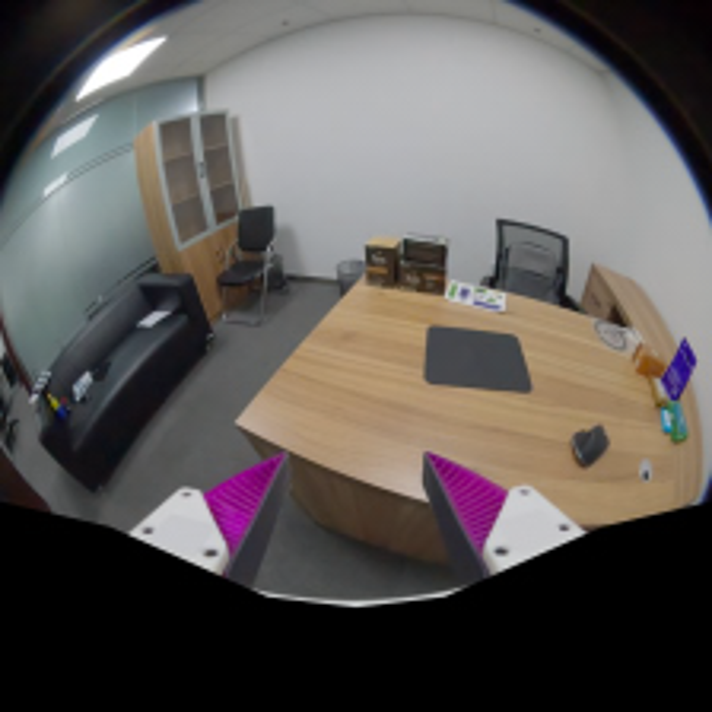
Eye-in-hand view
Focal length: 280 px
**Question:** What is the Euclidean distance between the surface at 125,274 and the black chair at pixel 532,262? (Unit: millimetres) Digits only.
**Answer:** 2936

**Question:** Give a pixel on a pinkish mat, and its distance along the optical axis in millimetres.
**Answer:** Not found

